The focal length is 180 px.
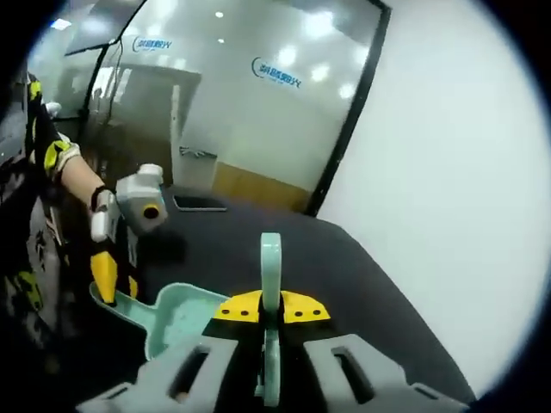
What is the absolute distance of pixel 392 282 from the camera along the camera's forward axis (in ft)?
1.459

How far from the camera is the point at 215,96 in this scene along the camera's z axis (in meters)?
0.674

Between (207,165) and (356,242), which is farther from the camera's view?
(207,165)

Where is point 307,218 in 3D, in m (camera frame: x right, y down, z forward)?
(0.130, 0.048, 0.700)

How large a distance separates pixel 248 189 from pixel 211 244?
0.604 metres

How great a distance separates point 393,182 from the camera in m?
0.551

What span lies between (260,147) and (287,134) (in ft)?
0.481

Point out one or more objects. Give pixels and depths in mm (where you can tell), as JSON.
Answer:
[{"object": "glass partition", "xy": [258, 95]}, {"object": "dark tabletop", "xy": [362, 275], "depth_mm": 435}, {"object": "plain white wall", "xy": [456, 172]}]

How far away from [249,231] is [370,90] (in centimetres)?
92.1

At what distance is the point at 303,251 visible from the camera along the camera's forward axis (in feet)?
1.487

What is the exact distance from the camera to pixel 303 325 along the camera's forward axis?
0.064m

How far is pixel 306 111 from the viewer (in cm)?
78.0

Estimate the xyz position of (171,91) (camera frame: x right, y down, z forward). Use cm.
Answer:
(-46.6, -52.4, 60.6)

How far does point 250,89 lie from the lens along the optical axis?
2.250 ft

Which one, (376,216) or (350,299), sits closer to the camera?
(350,299)

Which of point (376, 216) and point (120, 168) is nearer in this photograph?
point (376, 216)

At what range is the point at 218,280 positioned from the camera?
0.262 metres

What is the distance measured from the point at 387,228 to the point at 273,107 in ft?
2.281
